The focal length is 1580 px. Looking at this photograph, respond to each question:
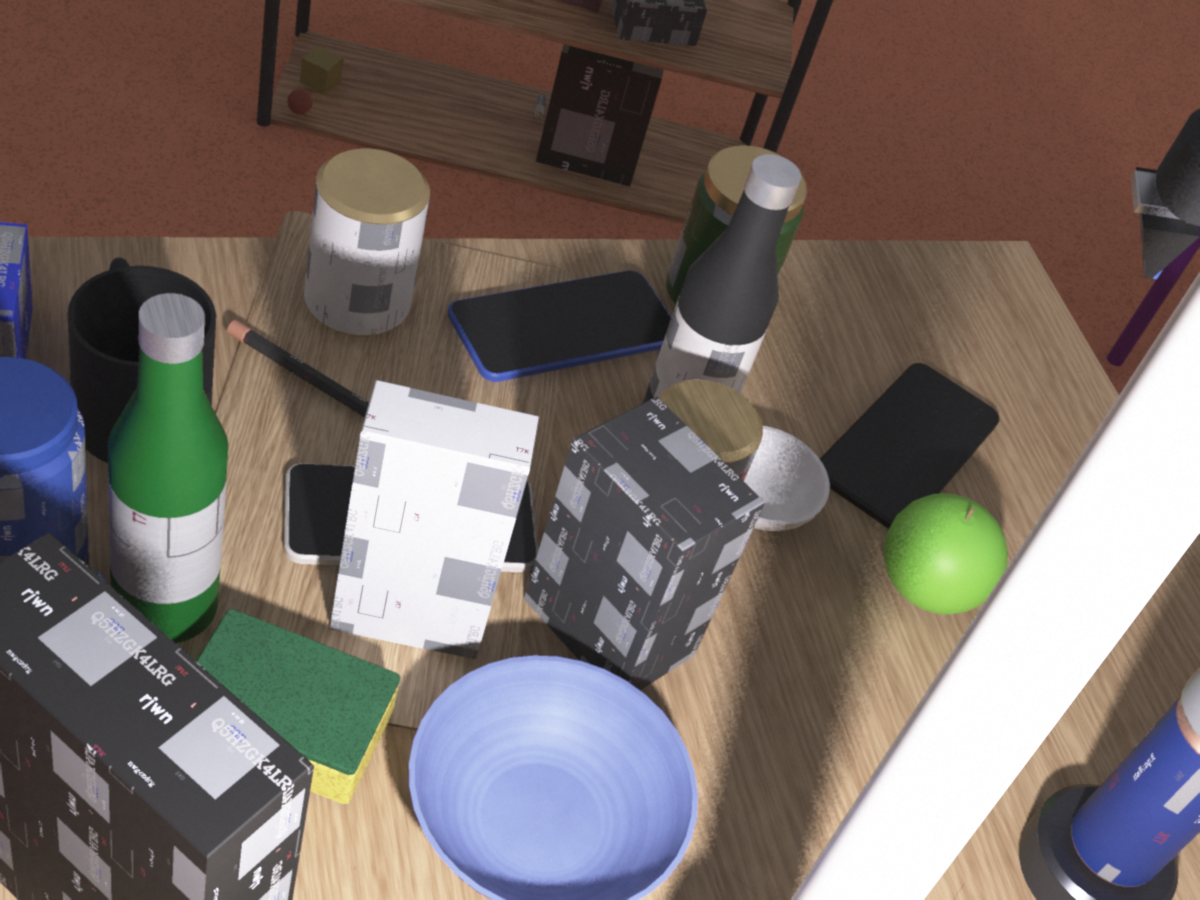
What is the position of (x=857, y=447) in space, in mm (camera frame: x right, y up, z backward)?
(181, 2, -1111)

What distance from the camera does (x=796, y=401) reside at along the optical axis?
1.141 metres

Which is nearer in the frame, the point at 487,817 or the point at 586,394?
the point at 487,817

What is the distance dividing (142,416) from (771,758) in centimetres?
41.4

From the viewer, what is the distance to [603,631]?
35.89 inches

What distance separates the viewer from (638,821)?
0.868 metres

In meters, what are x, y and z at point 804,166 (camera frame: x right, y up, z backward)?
(0.351, 0.487, -2.705)

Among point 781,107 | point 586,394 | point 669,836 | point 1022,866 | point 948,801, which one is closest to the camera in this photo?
point 948,801

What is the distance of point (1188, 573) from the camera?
1111mm

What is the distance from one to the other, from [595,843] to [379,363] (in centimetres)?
37.5

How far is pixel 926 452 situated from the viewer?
44.20 inches

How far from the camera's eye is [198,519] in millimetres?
820

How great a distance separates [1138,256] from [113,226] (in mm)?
1705

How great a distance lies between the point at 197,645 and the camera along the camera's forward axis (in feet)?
2.941

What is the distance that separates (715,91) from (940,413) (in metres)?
1.753

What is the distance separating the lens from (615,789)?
0.884 metres

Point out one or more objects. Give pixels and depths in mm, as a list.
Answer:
- box [640, 544]: 849 mm
- pencil [298, 367]: 1041 mm

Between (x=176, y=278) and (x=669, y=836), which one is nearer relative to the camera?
(x=669, y=836)
